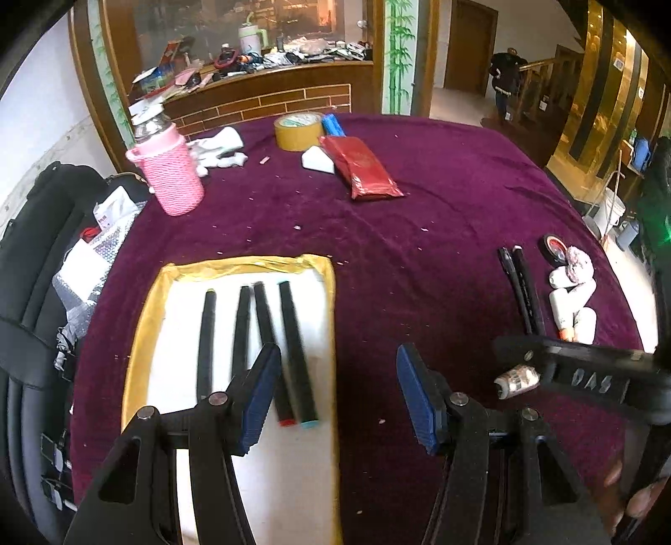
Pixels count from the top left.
| camera depth of the point at (521, 175) | 410mm |
| camera depth of the point at (193, 275) | 246mm |
| camera depth of the point at (310, 315) | 243mm |
| camera depth of the point at (331, 215) | 336mm |
| camera depth of the point at (474, 411) | 68mm |
| camera depth of the point at (227, 364) | 220mm |
| camera range to the point at (151, 442) | 50mm |
